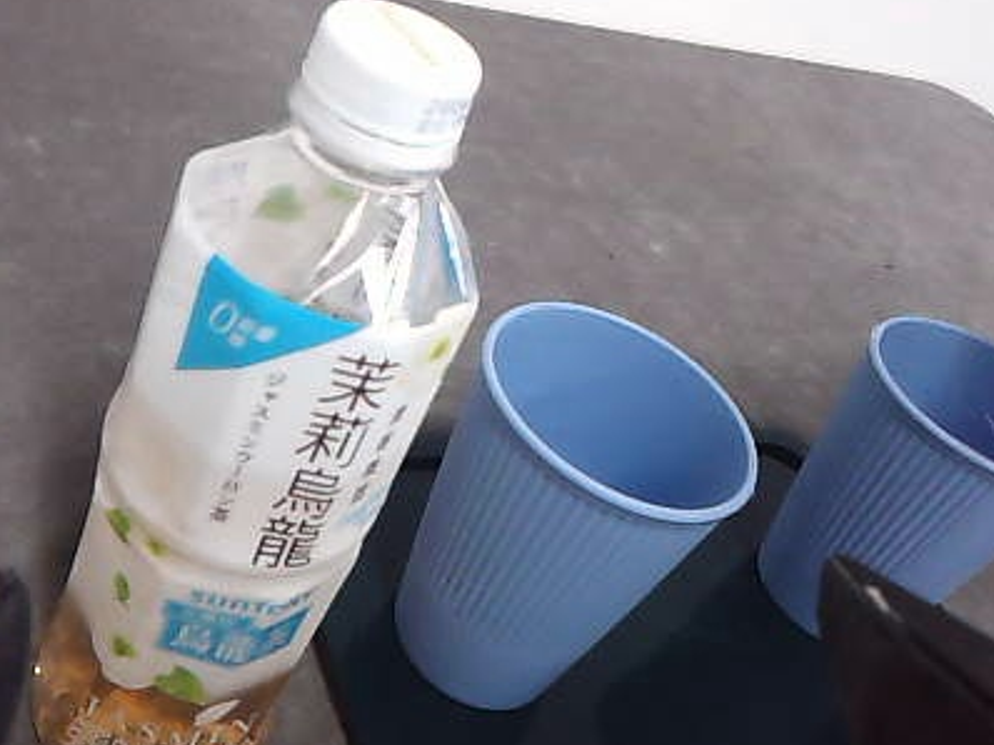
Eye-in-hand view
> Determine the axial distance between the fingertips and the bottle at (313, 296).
8.4 cm
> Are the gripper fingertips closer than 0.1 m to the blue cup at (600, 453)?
No
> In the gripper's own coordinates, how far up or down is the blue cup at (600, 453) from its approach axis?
9.5 cm down
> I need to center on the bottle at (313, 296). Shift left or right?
Left
